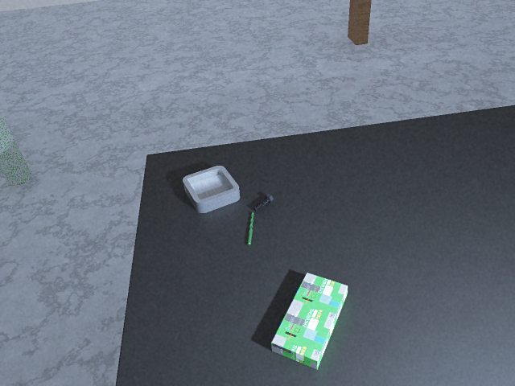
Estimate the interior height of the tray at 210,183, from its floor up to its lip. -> Roughly 1.4 cm
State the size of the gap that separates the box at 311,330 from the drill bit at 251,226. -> Roughly 10.7 cm
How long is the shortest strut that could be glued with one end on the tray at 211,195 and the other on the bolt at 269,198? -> Roughly 3.9 cm
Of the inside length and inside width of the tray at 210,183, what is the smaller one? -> Roughly 6.2 cm
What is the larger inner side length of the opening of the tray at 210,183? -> Roughly 6.9 cm
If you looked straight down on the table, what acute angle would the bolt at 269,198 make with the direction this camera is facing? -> Roughly 47°
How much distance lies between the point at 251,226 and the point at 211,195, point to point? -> Roughly 10.5 cm
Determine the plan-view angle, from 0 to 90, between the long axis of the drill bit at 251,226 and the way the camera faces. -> Roughly 8°
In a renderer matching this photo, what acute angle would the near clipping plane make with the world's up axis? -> Roughly 39°
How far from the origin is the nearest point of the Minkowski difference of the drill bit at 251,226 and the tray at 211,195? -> Roughly 4.5 cm
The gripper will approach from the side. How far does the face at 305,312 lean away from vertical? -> Roughly 90°
